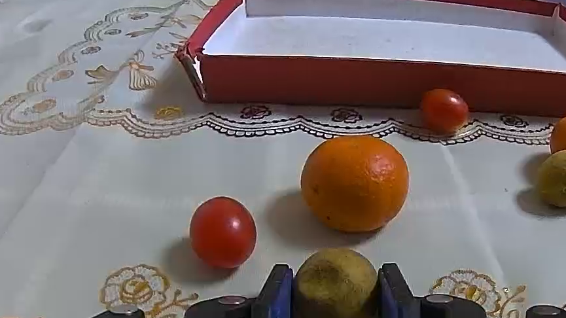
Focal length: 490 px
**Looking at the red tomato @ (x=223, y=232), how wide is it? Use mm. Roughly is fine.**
25 millimetres.

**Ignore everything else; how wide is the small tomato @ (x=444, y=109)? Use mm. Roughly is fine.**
29 millimetres.

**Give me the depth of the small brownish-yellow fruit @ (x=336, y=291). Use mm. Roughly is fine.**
137 millimetres.

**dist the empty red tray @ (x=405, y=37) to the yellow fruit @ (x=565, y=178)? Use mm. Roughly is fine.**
233 millimetres.

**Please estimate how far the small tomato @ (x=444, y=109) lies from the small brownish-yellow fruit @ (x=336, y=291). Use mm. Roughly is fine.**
158 millimetres.

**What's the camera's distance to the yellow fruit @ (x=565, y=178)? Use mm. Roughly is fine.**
212 millimetres.

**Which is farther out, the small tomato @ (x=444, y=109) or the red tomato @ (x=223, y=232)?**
The small tomato.

